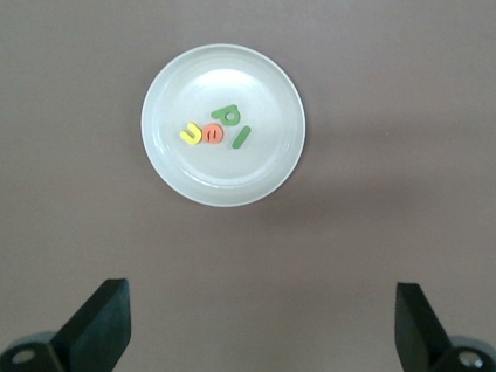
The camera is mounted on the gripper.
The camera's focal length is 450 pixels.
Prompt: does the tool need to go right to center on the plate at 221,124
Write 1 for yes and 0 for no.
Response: 0

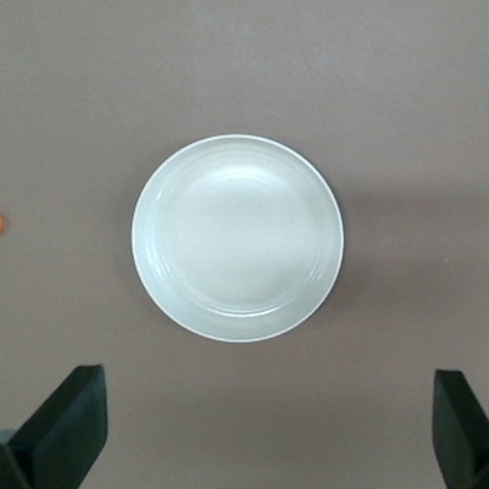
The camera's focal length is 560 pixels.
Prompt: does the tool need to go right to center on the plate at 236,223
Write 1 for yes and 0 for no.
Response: 0

